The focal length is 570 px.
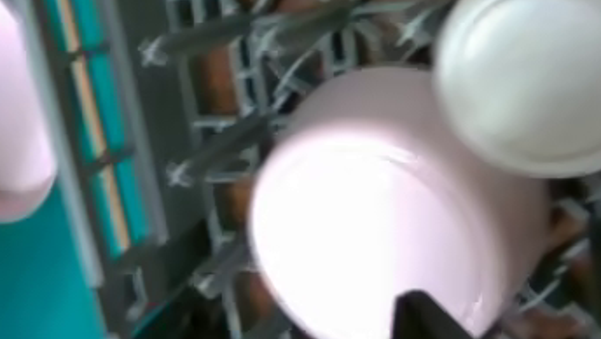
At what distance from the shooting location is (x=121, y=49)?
0.27 meters

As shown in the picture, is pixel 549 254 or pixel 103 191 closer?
pixel 549 254

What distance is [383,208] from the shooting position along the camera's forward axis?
0.19 m

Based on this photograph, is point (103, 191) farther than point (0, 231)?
No

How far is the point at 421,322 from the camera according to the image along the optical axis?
8.0 cm

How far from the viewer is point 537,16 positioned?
0.13 metres

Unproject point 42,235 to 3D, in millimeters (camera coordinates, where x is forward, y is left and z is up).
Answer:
(441, 198, -50)

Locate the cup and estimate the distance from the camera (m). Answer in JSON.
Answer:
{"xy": [559, 62], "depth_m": 0.134}

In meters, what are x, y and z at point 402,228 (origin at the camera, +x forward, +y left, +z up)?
(0.193, -0.034, -0.019)

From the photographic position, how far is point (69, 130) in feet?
0.81

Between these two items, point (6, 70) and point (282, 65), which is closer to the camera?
point (282, 65)

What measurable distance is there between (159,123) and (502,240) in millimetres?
179

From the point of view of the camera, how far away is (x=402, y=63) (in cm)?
25.1

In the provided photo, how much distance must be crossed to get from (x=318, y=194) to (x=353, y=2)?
98 millimetres

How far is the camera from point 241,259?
26.7 centimetres

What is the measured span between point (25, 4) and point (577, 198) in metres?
0.24

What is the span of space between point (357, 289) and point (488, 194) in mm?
60

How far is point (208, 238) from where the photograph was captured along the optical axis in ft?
1.11
